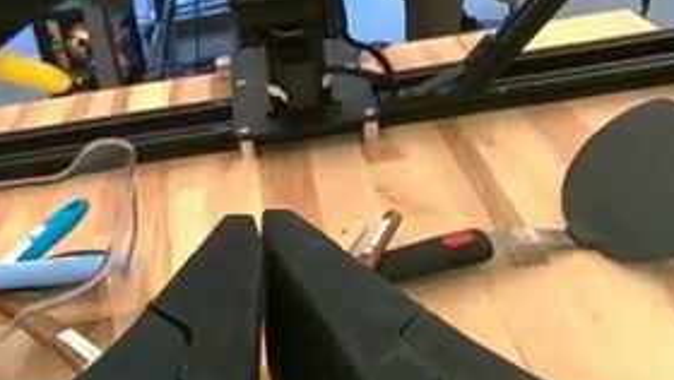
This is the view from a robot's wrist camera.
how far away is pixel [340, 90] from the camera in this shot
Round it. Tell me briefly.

From the lens, pixel [340, 90] is about 0.71 m away.

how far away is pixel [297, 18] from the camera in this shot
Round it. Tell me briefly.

From the lens, pixel [297, 18] is about 0.63 m away.

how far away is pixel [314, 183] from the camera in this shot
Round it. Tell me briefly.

From the lens, pixel [314, 183] is about 0.62 m away.

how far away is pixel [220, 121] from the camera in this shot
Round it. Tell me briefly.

From the lens, pixel [220, 121] is about 0.72 m away.

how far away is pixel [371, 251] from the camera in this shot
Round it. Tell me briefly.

From the lens, pixel [371, 251] is about 0.50 m away.

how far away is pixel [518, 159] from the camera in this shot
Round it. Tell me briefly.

From the lens, pixel [518, 159] is about 0.63 m away.

